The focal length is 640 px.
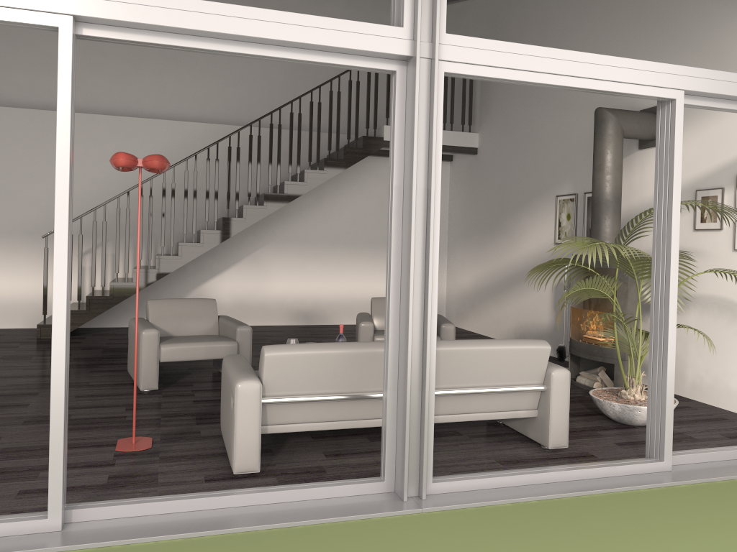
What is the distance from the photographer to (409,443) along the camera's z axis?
319cm

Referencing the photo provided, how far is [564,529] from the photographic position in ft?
9.60

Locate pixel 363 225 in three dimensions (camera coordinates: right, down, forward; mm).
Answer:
(-74, -415, 10147)

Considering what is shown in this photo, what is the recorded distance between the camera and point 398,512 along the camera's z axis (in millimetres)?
3025

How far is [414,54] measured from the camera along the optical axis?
3.14 meters

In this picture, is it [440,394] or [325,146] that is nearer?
[440,394]

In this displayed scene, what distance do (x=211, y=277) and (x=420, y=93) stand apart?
6.89 meters

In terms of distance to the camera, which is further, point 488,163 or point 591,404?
point 488,163

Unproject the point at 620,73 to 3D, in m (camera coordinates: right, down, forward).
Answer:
(1.39, -0.98, 3.52)

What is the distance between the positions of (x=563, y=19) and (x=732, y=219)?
3791 mm

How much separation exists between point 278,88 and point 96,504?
28.7 feet

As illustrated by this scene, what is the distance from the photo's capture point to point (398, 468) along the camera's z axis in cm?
322

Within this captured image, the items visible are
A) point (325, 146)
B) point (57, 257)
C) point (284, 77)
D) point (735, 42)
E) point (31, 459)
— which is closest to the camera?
point (57, 257)

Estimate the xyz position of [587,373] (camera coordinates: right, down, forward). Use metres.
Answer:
(2.06, 1.15, 6.01)

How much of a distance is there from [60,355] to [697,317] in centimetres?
506

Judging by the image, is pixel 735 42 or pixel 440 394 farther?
pixel 735 42

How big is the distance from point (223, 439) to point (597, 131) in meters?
4.24

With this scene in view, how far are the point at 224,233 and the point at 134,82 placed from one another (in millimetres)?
3341

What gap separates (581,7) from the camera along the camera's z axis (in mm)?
7243

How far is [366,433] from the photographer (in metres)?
4.33

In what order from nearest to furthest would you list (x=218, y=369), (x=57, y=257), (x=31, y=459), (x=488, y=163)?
(x=57, y=257), (x=31, y=459), (x=218, y=369), (x=488, y=163)

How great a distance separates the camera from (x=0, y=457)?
3662mm

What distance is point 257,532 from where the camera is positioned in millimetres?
2813
